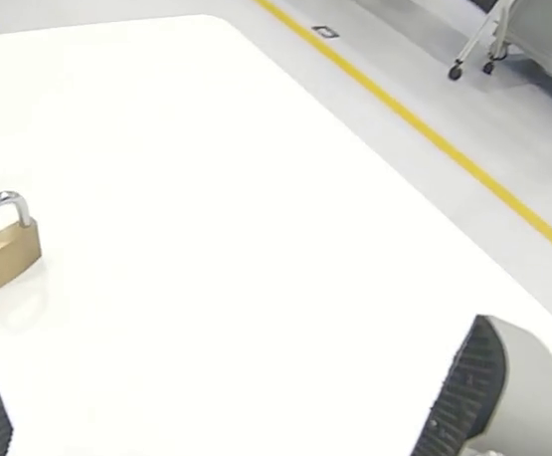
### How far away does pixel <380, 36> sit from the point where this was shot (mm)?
~2967 millimetres

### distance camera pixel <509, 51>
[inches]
~139.3 inches

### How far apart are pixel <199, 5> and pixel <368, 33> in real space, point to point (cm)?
~97.4 centimetres

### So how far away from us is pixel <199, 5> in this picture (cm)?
~254.7 centimetres

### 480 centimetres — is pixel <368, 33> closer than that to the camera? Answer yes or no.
yes

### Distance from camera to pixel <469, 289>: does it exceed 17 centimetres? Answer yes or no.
yes

